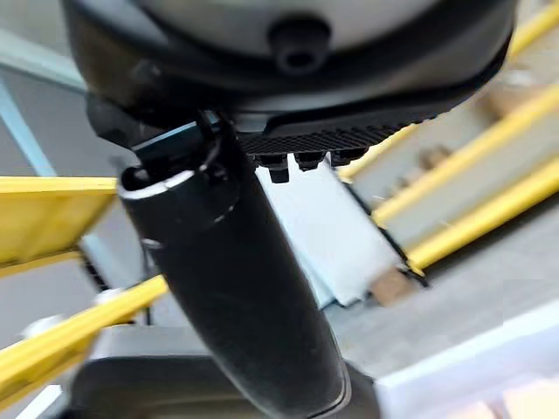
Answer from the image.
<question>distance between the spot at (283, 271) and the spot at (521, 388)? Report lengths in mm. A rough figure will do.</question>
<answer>approximately 474mm</answer>
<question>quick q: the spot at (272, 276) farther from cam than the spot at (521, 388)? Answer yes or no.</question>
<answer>no</answer>
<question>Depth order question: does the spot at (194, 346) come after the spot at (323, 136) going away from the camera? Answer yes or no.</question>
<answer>yes</answer>
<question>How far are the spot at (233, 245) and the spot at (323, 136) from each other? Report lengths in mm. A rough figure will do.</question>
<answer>approximately 38mm</answer>
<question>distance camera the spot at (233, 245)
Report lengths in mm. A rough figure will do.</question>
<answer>approximately 57mm</answer>
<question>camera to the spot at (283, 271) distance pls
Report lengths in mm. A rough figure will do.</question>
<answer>approximately 64mm</answer>
